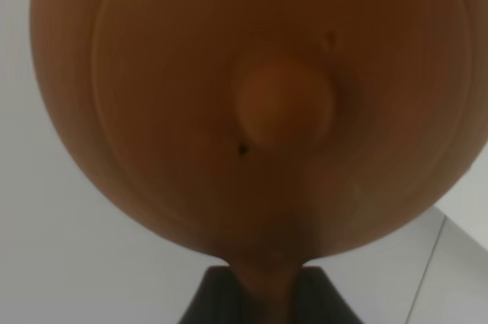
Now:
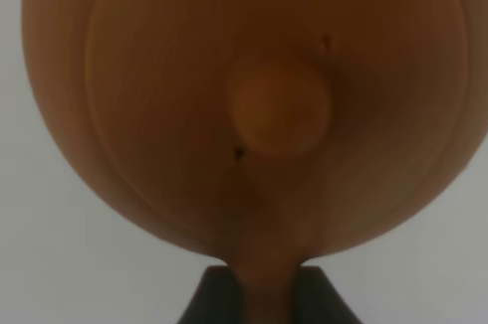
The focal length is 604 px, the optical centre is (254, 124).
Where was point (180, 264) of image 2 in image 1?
[47, 285]
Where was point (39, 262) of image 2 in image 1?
out of view
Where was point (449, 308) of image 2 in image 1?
out of view
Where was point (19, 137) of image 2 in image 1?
out of view
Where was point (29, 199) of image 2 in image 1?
out of view
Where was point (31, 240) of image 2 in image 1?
out of view
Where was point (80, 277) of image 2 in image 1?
out of view
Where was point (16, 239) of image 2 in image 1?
out of view
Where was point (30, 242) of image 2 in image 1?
out of view
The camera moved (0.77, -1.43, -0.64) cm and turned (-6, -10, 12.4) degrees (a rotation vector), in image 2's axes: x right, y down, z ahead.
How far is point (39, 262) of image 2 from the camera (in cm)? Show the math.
Same point in image 1: out of view, so can't triangulate
Estimated depth ≈ 30.1 cm
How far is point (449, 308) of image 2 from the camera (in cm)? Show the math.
Same point in image 1: out of view, so can't triangulate
Estimated depth ≈ 33.5 cm
